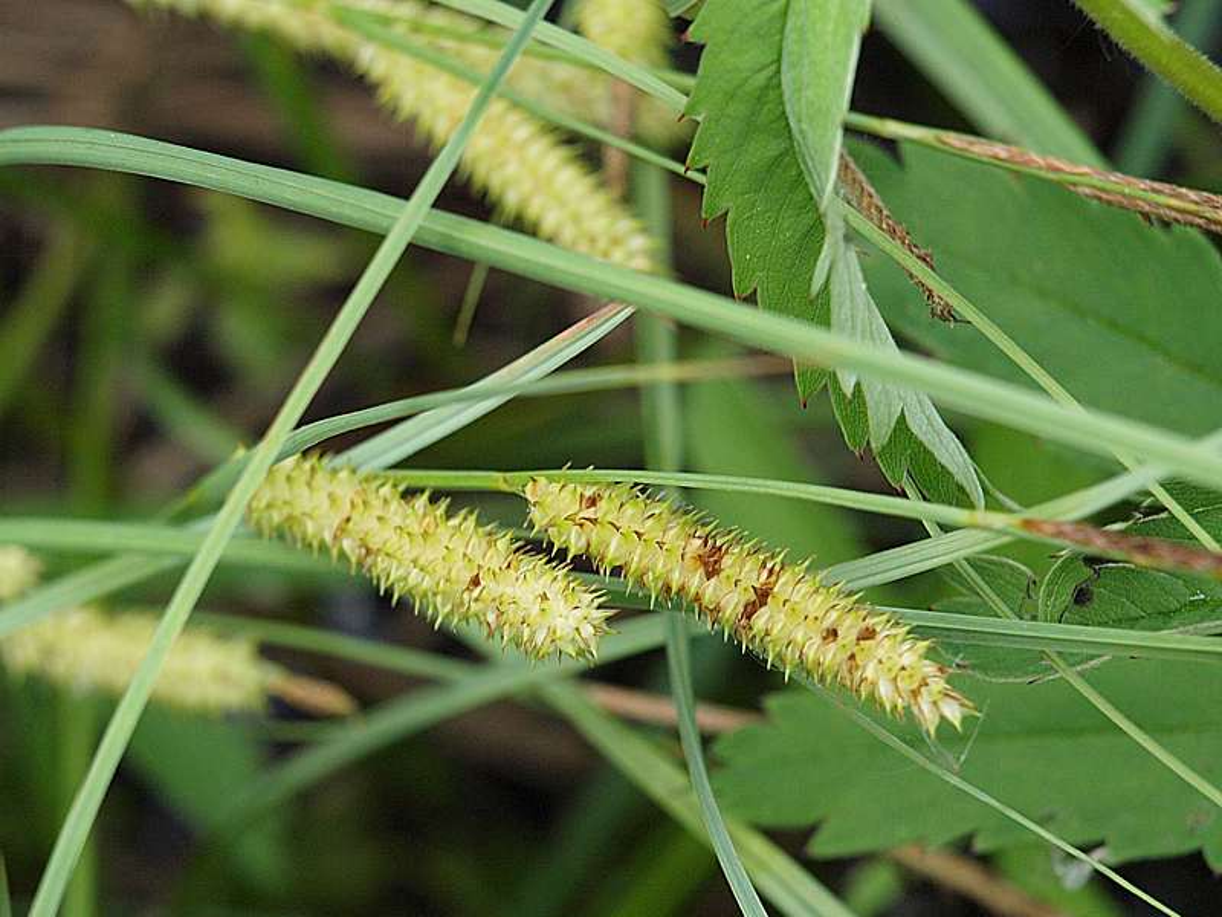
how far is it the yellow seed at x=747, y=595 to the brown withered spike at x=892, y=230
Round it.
5 cm
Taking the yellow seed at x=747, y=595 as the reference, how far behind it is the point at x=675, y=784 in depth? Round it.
12 cm
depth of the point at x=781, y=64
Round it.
22 cm
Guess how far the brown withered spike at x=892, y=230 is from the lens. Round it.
23 cm
